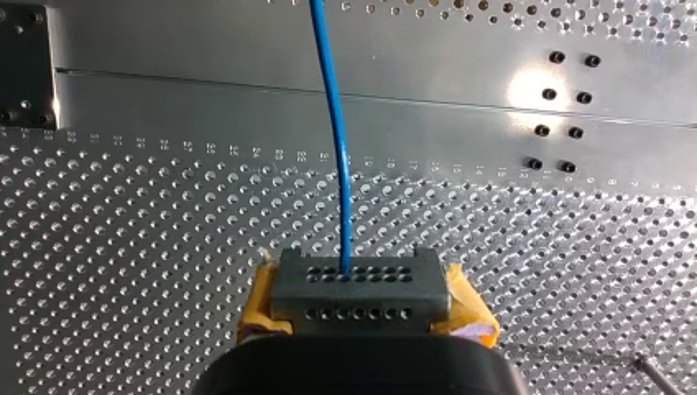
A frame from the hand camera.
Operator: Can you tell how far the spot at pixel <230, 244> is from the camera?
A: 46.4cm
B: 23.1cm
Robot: A
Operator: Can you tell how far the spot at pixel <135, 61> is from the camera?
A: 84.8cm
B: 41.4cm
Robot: B
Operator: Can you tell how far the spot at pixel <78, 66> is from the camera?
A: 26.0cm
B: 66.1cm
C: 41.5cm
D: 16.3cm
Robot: C
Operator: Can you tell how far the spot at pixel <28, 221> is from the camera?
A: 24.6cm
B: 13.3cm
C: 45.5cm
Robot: C
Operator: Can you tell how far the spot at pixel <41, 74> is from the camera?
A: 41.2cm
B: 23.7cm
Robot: A
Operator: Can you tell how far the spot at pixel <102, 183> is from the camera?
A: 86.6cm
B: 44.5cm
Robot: B
